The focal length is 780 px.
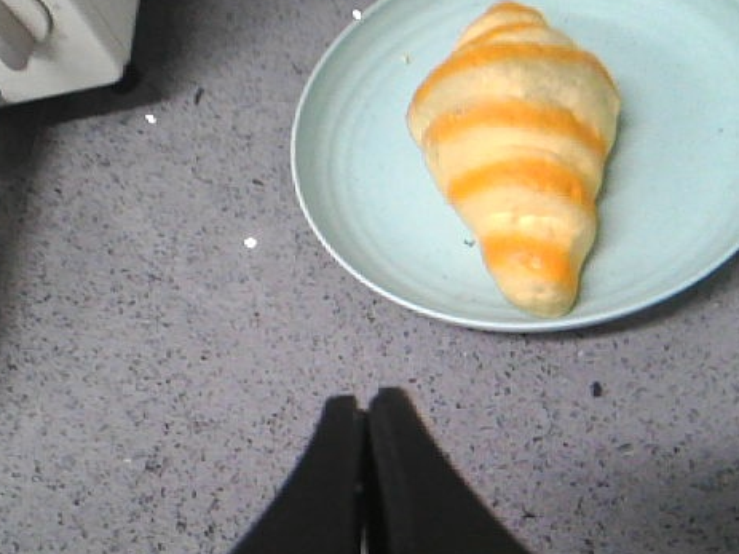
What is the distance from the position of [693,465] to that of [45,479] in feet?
0.79

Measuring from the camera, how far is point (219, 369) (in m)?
0.32

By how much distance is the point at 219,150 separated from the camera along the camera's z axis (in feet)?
1.25

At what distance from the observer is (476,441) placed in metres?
0.28

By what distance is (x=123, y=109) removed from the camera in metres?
0.41

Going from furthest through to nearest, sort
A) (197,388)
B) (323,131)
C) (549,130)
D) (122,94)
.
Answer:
(122,94) > (323,131) > (197,388) > (549,130)

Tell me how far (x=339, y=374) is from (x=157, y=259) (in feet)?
0.36

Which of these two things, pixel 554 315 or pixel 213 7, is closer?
pixel 554 315

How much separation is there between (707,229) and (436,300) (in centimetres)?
10.4

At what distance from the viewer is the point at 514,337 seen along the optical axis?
0.973ft

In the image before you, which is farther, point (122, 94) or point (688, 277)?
point (122, 94)

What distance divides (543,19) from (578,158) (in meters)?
0.08

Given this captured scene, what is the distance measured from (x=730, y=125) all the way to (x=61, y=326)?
29.6 centimetres

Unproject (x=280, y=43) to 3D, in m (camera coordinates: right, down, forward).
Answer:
(-0.047, -0.124, 0.410)

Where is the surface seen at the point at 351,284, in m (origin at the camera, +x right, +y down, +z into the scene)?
(-0.007, 0.003, 0.325)

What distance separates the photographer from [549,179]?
0.925 feet

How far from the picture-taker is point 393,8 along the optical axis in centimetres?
36.8

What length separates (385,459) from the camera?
9.2 centimetres

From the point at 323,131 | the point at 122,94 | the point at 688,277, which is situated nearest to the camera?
the point at 688,277

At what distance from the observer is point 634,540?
254 millimetres

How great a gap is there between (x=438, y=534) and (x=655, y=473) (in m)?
0.21

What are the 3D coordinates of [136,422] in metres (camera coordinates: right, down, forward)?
(-0.093, 0.058, 0.317)

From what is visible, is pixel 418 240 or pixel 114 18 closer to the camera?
pixel 418 240
